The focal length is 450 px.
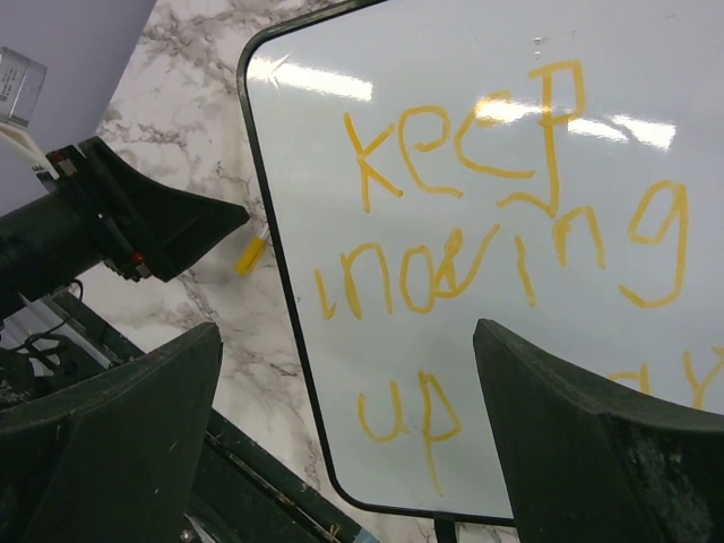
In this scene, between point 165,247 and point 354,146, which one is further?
point 165,247

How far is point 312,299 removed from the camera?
26.4cm

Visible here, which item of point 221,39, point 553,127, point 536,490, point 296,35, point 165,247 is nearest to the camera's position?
point 536,490

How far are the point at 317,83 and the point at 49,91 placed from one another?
0.55 meters

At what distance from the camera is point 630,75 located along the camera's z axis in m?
0.18

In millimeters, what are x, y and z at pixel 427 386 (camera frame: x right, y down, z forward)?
(36, 64, 255)

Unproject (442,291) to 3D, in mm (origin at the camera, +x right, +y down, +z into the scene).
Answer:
(41, 9, 236)

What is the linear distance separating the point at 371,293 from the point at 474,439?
103 mm

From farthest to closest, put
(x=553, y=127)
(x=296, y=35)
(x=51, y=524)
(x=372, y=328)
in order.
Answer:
(x=372, y=328) → (x=296, y=35) → (x=553, y=127) → (x=51, y=524)

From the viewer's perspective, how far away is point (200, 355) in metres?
0.13

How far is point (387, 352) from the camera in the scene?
0.845ft

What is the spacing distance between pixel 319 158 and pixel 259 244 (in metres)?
0.21

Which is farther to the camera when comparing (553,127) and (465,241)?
(465,241)

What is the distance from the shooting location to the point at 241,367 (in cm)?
41.5

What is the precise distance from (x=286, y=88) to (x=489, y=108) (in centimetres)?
10.5

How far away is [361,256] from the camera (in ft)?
0.81

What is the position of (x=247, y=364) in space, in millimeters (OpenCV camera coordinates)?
(-110, 85, 413)

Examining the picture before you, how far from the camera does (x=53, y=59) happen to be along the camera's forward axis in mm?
573

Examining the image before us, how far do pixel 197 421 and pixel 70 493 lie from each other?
5.3 centimetres

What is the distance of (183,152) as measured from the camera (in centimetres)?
51.1

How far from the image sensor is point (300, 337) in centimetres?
27.5

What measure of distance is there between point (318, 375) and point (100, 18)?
61.6 centimetres
